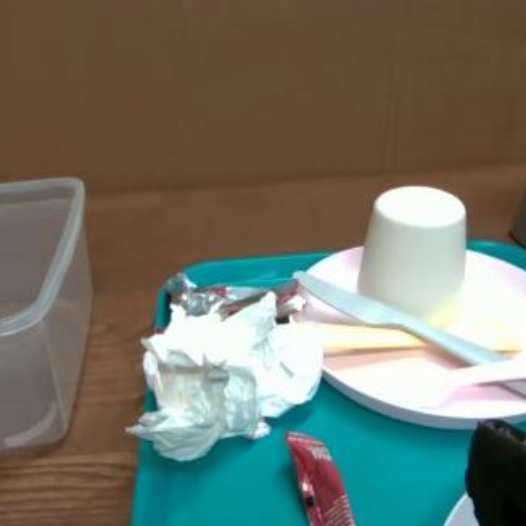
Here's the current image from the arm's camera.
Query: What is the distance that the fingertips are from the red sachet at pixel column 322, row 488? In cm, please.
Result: 17.6
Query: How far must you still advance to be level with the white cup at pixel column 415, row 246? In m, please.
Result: 0.226
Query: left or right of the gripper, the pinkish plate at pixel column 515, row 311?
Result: right
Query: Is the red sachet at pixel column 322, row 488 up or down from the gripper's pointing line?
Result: down
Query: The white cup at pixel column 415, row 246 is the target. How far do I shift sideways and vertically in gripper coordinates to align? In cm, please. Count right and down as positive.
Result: (12.2, 6.8)
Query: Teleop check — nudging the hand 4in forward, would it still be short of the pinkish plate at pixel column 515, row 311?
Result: yes
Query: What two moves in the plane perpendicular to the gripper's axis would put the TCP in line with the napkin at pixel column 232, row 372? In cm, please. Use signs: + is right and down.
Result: (0.6, 9.7)
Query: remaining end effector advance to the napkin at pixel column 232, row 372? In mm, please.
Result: 140
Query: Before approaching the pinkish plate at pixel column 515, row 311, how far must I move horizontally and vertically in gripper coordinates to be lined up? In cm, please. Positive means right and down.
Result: (20.7, 12.6)
